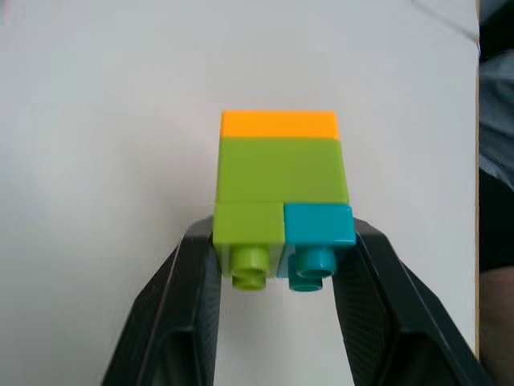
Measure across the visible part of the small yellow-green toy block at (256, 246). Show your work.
Real size ~ 1.6 cm
Edge pixels: (214, 246), (283, 246)
Size in the image = 283 - 214 = 69 px
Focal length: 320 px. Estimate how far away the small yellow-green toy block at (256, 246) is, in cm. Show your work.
Depth = focal length * real size / size in the image = 320 * 1.6 / 69 = 7.4 cm
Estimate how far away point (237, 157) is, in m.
0.083
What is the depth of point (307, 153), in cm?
8.3
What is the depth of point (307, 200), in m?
0.075
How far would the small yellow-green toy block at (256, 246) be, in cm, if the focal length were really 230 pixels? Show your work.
Depth = focal length * real size / size in the image = 230 * 1.6 / 69 = 5.3 cm
